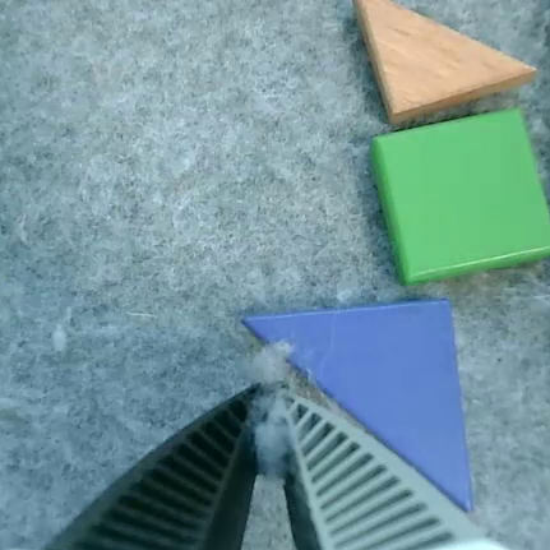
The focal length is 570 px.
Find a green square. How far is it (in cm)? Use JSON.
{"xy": [462, 194], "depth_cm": 13.0}
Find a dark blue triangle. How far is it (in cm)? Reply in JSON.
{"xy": [384, 377], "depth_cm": 12.6}
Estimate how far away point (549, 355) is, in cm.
13.3
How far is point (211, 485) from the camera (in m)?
0.096
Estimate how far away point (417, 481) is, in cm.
9.2
